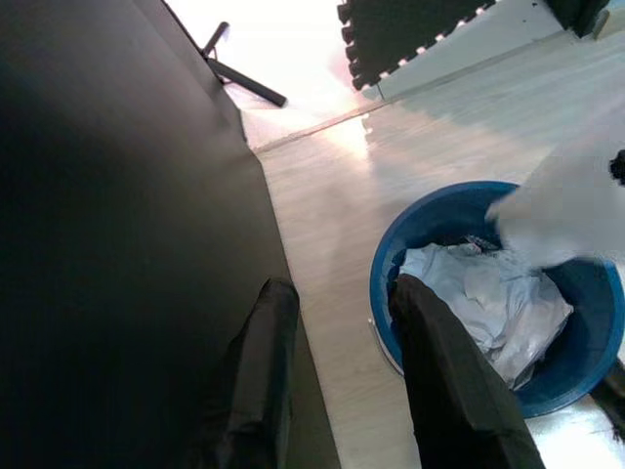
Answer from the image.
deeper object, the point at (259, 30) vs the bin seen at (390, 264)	point at (259, 30)
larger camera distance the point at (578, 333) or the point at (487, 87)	point at (487, 87)
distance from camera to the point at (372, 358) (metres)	0.74
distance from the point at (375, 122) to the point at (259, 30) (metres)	0.43
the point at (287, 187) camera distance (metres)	0.89
